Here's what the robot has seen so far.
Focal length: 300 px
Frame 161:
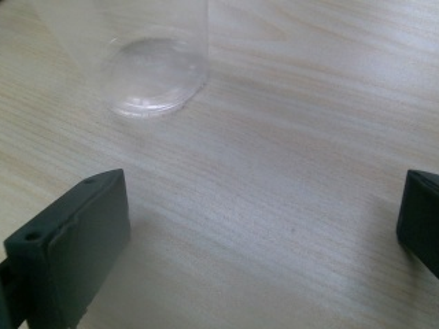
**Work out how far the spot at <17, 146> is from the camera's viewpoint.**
about 12.0 centimetres

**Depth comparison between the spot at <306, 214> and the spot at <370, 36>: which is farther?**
the spot at <370, 36>

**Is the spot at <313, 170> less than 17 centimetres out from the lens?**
yes

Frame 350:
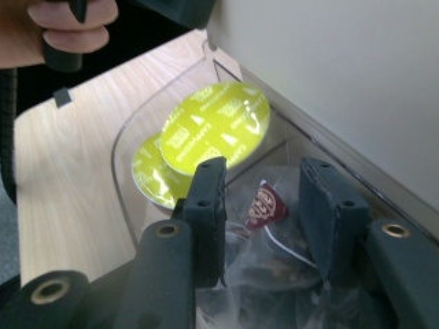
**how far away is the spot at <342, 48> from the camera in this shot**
about 8.0 centimetres

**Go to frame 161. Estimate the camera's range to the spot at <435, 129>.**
about 11.3 centimetres

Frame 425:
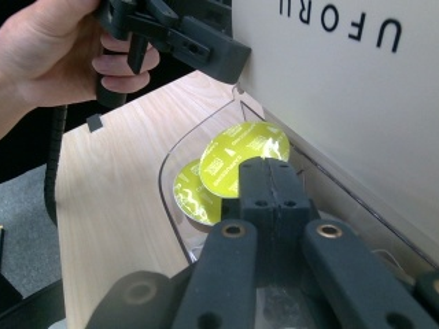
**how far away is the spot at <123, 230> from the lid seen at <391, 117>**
about 27.7 centimetres

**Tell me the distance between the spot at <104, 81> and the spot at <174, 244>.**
about 15.3 centimetres

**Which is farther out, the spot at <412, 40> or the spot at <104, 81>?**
the spot at <104, 81>

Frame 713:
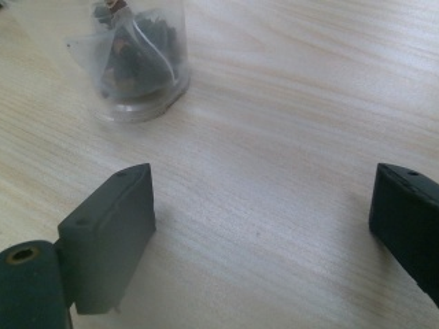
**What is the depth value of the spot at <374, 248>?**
about 9.7 centimetres

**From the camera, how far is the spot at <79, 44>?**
about 10.1 centimetres

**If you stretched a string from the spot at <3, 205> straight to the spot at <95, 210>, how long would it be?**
about 7.0 centimetres

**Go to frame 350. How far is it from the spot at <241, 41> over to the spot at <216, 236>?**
about 9.1 centimetres

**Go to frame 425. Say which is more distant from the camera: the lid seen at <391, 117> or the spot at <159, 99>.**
the spot at <159, 99>

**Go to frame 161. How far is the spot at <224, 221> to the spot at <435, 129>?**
about 9.1 centimetres

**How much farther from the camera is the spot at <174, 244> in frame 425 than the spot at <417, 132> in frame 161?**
16.7 centimetres

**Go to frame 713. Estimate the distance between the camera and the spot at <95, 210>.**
about 6.6 centimetres

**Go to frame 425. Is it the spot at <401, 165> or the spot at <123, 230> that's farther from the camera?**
the spot at <123, 230>

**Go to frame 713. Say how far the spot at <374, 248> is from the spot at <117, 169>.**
about 9.8 centimetres

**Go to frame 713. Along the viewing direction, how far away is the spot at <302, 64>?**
about 14.0 centimetres

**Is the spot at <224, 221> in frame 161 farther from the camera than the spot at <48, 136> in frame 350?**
no

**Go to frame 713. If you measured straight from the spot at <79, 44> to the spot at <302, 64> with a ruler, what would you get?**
about 9.5 centimetres

